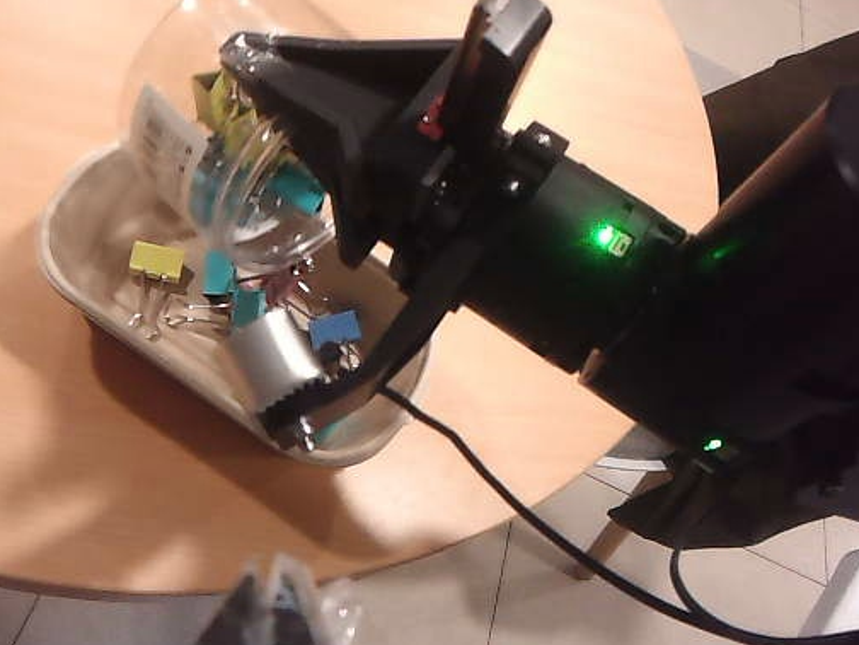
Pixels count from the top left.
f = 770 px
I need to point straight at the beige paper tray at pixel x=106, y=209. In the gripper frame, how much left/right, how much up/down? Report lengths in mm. left by 104, down by 69
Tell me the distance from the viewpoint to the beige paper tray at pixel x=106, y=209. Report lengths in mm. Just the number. 376
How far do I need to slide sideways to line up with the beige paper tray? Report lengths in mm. left by 104
